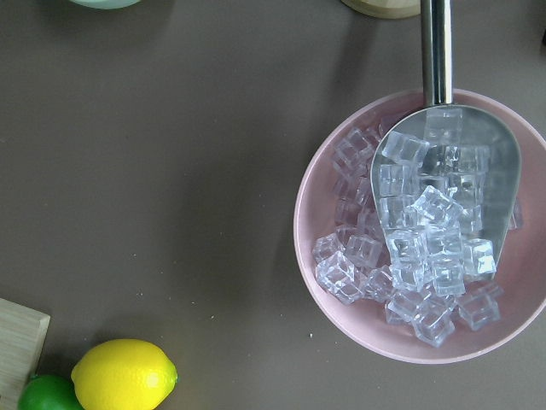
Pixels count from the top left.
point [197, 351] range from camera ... 0.394 m
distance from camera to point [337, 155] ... 0.322 m
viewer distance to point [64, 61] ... 0.382 m
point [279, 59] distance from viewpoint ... 0.377 m
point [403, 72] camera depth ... 0.375 m
